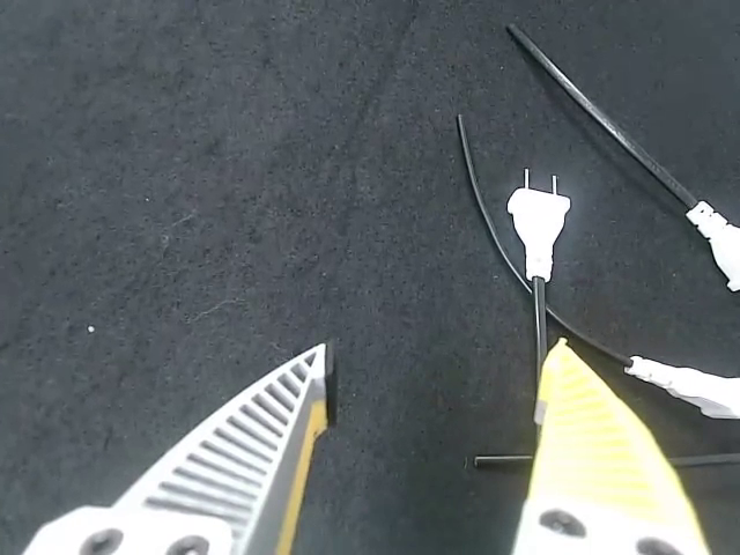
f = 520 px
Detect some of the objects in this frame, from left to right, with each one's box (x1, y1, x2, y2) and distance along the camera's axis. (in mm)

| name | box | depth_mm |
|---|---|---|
| black cable | [457, 114, 632, 368] | 208 |
| white power plug | [508, 169, 570, 282] | 217 |
| black cable | [532, 276, 548, 386] | 213 |
| white power plug | [687, 201, 740, 291] | 227 |

